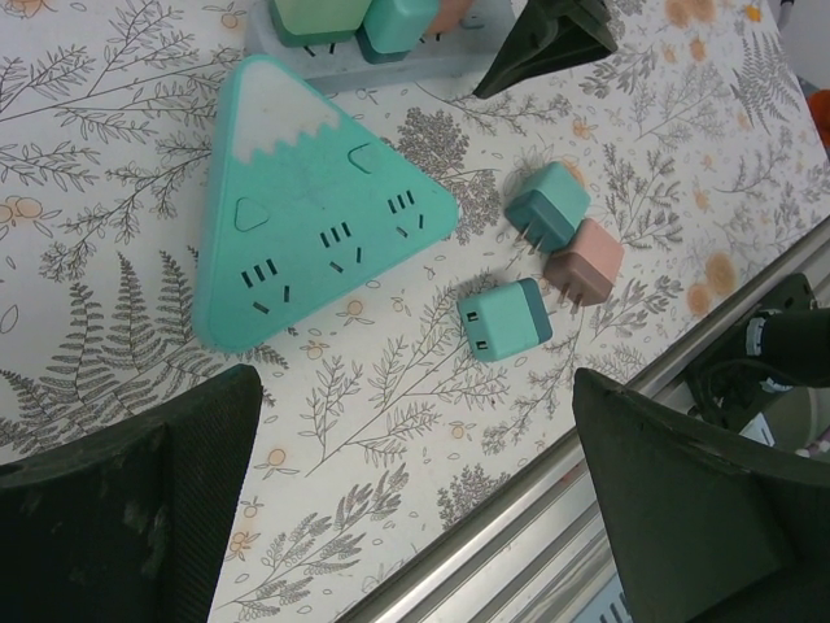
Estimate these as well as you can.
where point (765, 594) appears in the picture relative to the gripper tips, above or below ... below
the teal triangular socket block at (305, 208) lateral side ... left
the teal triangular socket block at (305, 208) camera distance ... 23.9 centimeters
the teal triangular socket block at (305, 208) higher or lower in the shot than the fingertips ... higher
